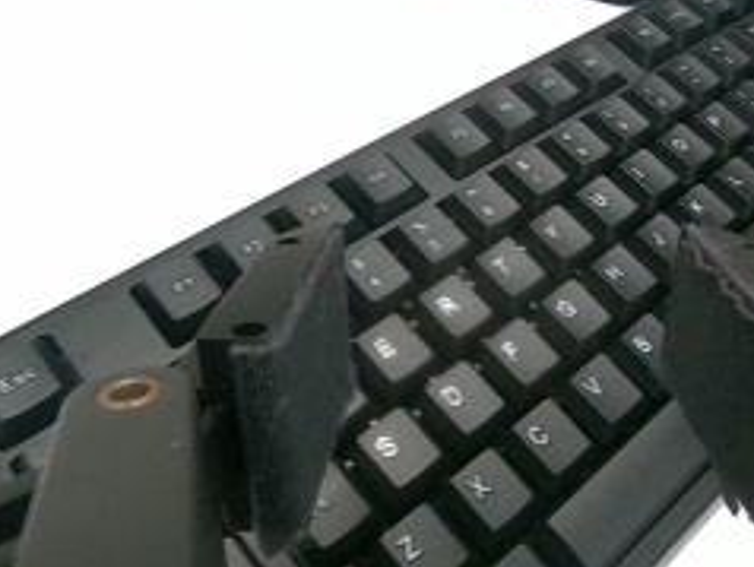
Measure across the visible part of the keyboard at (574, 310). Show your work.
True size ≈ 13.2 cm
Opposite edges: (463, 99), (689, 528)
Size in pixels = √((689 − 463)² + (528 − 99)²) = 485 px
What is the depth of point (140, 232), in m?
0.18
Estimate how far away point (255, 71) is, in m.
0.22
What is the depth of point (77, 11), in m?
0.22
